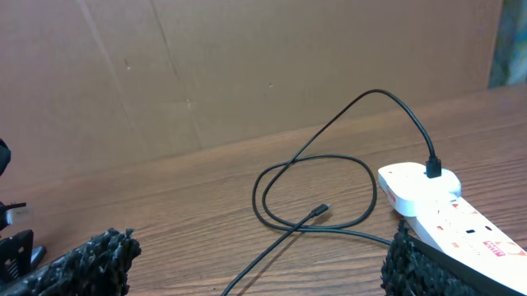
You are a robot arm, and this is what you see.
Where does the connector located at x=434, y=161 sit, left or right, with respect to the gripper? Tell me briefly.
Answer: That's right.
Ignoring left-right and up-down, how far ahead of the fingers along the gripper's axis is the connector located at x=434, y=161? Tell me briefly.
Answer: Approx. 7 inches.
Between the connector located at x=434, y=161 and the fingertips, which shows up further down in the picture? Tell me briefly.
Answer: The fingertips are further down in the picture.
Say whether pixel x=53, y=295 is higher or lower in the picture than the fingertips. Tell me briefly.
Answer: In the picture, pixel x=53, y=295 appears lower than the fingertips.
